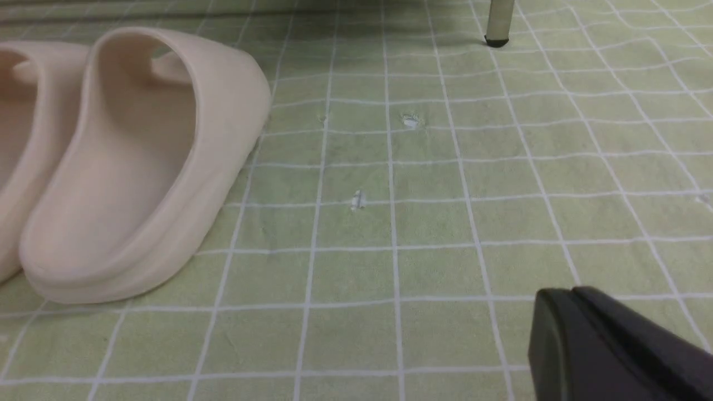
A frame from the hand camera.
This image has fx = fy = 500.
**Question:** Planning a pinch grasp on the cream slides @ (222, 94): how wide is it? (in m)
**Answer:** 0.10

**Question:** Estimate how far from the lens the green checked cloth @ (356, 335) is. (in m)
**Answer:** 0.26

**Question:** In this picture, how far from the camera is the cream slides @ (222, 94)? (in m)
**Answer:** 0.34

